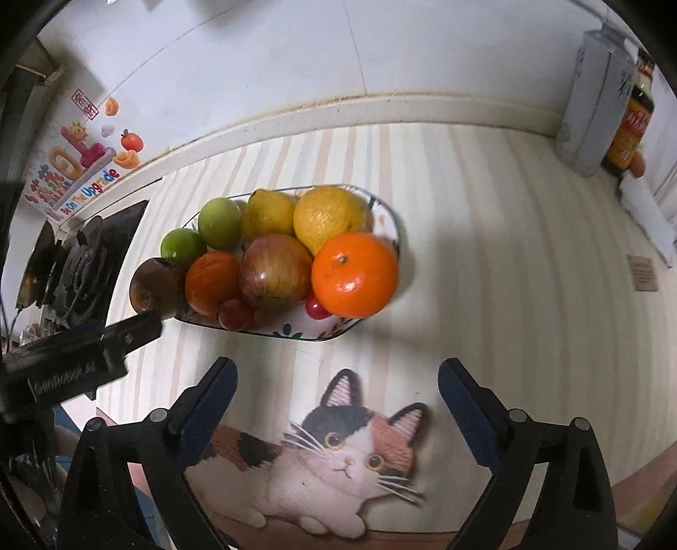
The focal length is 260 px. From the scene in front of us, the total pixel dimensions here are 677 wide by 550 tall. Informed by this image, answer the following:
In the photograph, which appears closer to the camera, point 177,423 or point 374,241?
point 177,423

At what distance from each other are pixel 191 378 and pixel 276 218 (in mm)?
196

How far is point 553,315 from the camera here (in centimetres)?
18.2

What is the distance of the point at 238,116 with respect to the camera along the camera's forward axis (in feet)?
1.076

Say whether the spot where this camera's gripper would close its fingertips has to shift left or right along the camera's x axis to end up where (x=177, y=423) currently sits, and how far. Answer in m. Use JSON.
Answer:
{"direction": "left", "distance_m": 0.053}

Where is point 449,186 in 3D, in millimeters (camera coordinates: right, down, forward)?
(125, -112, 257)

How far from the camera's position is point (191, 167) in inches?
15.82

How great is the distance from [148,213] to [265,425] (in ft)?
1.427

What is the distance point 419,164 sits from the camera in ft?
0.907

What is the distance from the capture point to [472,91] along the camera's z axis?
24.6cm

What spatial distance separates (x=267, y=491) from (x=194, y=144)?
1.690 feet

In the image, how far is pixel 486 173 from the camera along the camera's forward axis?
0.828ft

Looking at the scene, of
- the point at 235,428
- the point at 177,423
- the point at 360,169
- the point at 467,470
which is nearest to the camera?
the point at 177,423

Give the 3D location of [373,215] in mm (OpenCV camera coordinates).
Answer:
(34, -67, 237)

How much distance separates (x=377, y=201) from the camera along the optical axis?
233mm

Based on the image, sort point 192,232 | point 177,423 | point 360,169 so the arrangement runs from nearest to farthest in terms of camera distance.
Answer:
point 177,423, point 192,232, point 360,169

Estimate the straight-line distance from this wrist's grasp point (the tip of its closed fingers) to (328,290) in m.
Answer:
0.057

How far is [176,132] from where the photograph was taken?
0.340m

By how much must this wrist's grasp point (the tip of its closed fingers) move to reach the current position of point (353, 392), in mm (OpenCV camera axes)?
(12, 51, 78)

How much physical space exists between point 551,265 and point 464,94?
0.831ft

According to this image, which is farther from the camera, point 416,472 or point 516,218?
point 516,218

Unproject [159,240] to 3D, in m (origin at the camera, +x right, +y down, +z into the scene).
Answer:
(-0.285, -0.075, 0.347)

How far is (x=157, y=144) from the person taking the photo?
35.9 centimetres

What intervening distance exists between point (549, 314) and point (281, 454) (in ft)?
0.917

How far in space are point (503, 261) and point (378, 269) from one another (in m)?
0.142

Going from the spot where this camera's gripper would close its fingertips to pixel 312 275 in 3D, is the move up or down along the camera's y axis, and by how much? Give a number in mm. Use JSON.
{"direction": "up", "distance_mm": 45}

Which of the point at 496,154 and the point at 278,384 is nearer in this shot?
the point at 278,384
